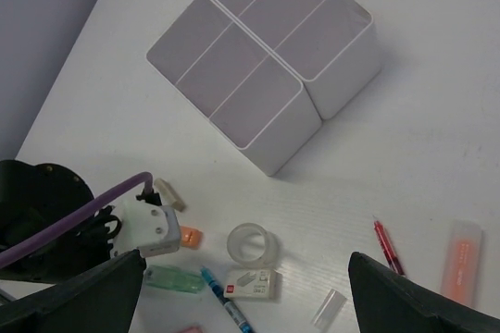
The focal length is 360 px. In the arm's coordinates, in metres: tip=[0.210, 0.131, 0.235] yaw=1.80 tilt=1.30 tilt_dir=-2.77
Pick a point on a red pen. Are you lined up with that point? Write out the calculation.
Red pen: at (389, 251)
Where the gripper would land, going straight down: (365, 319)
Gap right in the picture: about 0.030 m
Gap up in the picture: about 0.059 m
Picture right, in the arm's axes = (cos(yaw), sin(yaw)) = (cos(1.80), sin(1.80)) = (-0.227, 0.974)
Picture up, in the arm's axes = (-sin(yaw), cos(yaw)) = (-0.974, -0.227)
Move = gap right * picture right + gap up * picture up = 0.030 * (-0.227, 0.974) + 0.059 * (-0.974, -0.227) = (-0.064, 0.016) m
New position = tip + move = (0.210, 0.131) + (-0.064, 0.016) = (0.146, 0.147) m
Distance to move = sqrt((-0.064)^2 + 0.016^2) = 0.066 m
Lined up (within 0.02 m)? 0.066 >= 0.02, so no
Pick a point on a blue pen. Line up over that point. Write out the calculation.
Blue pen: at (232, 309)
Where the gripper would land, going straight down: (365, 319)
Gap right in the picture: about -0.135 m
Gap up in the picture: about 0.016 m
Picture right, in the arm's axes = (cos(yaw), sin(yaw)) = (cos(1.80), sin(1.80)) = (-0.227, 0.974)
Picture up, in the arm's axes = (-sin(yaw), cos(yaw)) = (-0.974, -0.227)
Move = gap right * picture right + gap up * picture up = -0.135 * (-0.227, 0.974) + 0.016 * (-0.974, -0.227) = (0.015, -0.135) m
New position = tip + move = (0.210, 0.131) + (0.015, -0.135) = (0.225, -0.004) m
Distance to move = sqrt(0.015^2 + (-0.135)^2) = 0.136 m
Lined up before the move (within 0.02 m)? 0.136 >= 0.02, so no
